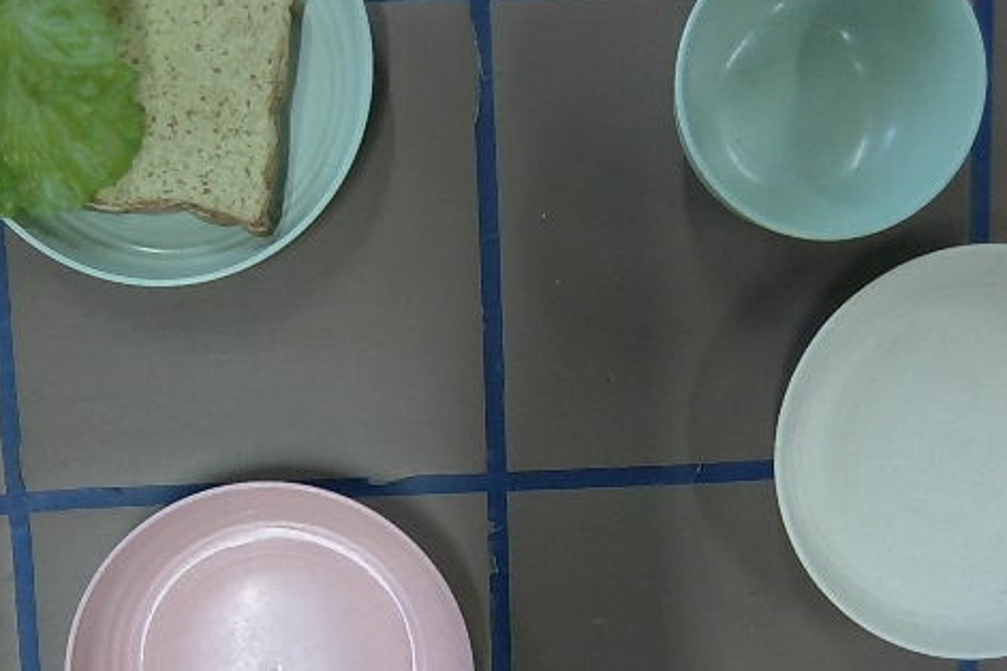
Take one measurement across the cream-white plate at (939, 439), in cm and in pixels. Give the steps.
Real size ~ 19.7 cm
Opposite edges: (938, 253), (938, 654)
Apparent size = 654 - 253 = 401 px
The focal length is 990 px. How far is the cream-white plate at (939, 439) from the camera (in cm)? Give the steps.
Distance = focal length * real size / apparent size = 990 * 19.7 / 401 = 48.6 cm
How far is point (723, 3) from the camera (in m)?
0.445
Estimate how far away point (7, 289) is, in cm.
49.3
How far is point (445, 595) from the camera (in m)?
0.502
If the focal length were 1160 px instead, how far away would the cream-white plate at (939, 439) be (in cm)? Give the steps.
Distance = focal length * real size / apparent size = 1160 * 19.7 / 401 = 57.0 cm
